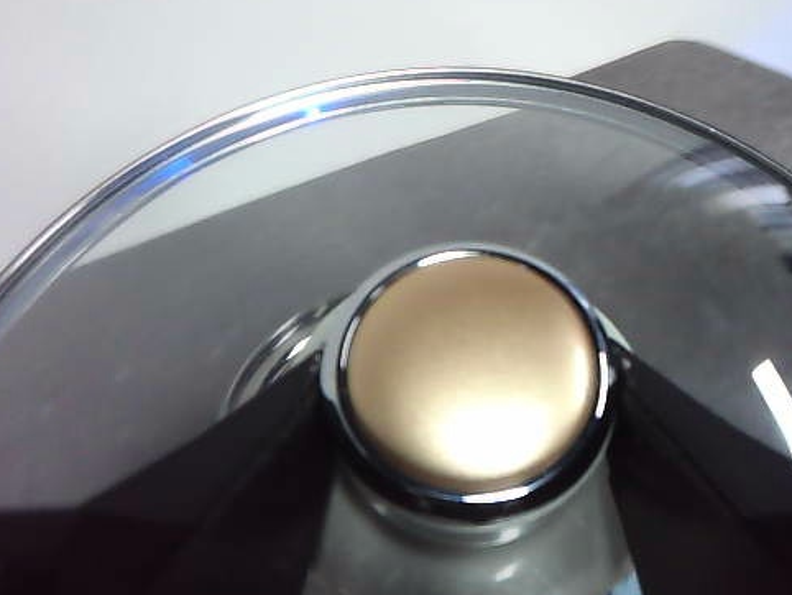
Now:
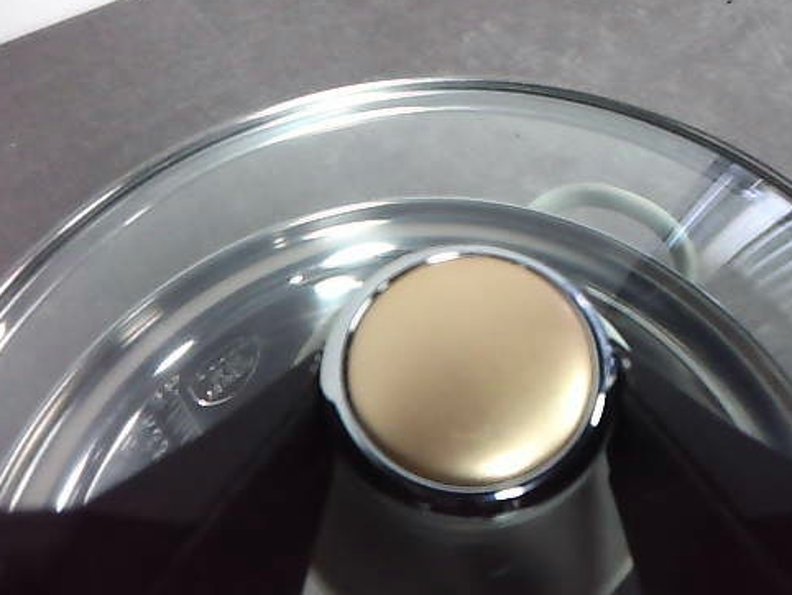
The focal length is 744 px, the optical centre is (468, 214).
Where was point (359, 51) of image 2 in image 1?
[411, 218]
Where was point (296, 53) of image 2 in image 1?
[372, 219]
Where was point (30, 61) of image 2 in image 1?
[209, 224]
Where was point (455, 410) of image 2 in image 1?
moved
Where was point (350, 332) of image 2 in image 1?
moved
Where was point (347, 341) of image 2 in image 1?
moved
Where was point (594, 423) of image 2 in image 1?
moved
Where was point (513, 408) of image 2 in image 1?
moved
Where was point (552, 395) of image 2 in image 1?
moved
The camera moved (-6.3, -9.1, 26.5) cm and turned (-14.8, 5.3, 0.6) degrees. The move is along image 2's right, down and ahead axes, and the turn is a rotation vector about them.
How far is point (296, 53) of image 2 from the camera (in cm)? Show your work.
Match in image 1: (372, 219)
Lens distortion: small
Corrected for the turn = (372, 219) rotated by (14.8, -5.3, -0.6) degrees = (295, 22)
Shift in y = 22 - 53 = -31 px
Pixels from centre = 22 - 214 = -192 px
Depth = (focal length · move down - pixels from centre · move ahead) / shift = (744 · (-9.1) - (-192) · 26.5) / (-31) = (-6770.4 - (-5088)) / (-31) = -1682.4 / (-31) = 54.3 cm
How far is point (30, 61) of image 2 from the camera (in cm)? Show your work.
Match in image 1: (209, 224)
Lens distortion: small
Corrected for the turn = (209, 224) rotated by (14.8, -5.3, -0.6) degrees = (118, 28)
Shift in x = 118 - 30 = 88 px
Pixels from centre = 118 - 468 = -350 px
Depth = (focal length · move right - pixels from centre · move ahead) / shift = (744 · (-6.3) - (-350) · 26.5) / 88 = (-4687.2 - (-9275)) / 88 = 4587.8 / 88 = 52.1 cm
